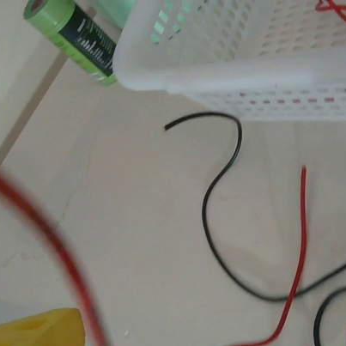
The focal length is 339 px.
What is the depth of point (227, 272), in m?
0.244
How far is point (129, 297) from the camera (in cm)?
28.4
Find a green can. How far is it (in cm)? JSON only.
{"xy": [76, 31], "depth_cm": 35.5}
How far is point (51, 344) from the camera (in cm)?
7.8
